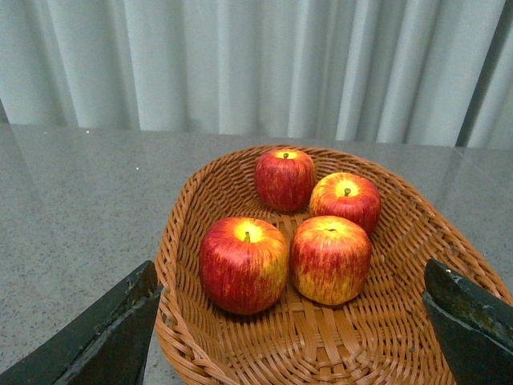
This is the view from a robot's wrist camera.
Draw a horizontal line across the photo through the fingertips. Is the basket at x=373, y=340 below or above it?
below
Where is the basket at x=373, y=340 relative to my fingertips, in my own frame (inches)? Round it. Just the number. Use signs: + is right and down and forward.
(3, 6, 3)
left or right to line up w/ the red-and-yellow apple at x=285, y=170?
right
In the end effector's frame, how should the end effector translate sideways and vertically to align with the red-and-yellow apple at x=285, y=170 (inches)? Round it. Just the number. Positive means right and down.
(1, 3)
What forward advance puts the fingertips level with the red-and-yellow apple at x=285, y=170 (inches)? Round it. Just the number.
9
